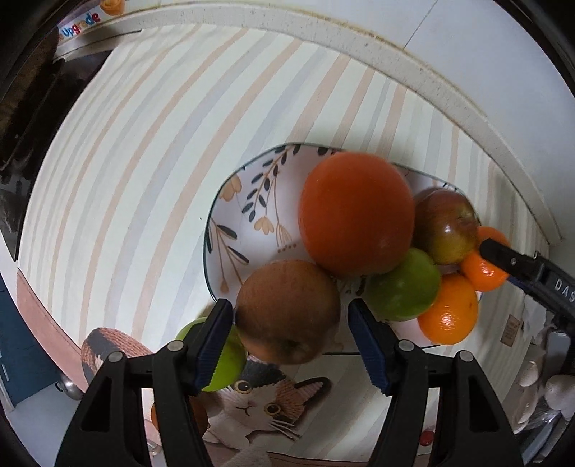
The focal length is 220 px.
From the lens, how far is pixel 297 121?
185 mm

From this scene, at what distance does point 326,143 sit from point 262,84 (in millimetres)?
95

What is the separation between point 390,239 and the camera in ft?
0.36

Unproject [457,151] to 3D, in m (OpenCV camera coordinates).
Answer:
(0.216, -0.118, 0.203)

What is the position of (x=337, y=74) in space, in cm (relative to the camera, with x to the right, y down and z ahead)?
(5.5, -19.3, 19.2)

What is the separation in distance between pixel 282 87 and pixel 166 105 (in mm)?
125

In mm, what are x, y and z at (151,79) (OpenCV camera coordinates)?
(-169, -201, 173)

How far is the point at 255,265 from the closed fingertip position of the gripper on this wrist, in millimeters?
48

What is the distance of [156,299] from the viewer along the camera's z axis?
16.6cm

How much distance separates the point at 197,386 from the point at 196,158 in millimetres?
179

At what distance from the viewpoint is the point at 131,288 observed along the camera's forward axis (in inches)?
6.46

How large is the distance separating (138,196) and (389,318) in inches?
9.37

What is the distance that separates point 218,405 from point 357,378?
13.8 centimetres

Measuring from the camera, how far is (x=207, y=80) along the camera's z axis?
17.9 cm

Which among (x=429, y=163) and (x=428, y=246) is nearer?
(x=428, y=246)

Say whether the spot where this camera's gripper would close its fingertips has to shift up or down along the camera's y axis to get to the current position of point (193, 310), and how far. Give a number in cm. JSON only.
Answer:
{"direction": "down", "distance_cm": 2.2}

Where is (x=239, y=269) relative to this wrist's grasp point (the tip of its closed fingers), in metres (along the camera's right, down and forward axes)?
(-0.036, -0.015, 0.030)

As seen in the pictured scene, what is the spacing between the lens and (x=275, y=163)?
0.520ft

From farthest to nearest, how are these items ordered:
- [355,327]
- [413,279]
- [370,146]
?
1. [370,146]
2. [413,279]
3. [355,327]

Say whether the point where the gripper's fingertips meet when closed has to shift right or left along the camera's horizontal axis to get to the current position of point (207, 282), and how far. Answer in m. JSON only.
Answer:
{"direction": "left", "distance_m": 0.056}

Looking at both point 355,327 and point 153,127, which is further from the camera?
point 153,127

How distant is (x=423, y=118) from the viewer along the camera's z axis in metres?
0.20

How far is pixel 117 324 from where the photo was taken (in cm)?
16.0

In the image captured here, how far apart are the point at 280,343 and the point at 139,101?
11.07 inches

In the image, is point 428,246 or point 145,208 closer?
point 428,246

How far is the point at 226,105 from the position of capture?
180 millimetres

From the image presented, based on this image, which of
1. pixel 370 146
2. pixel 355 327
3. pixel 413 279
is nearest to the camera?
pixel 355 327
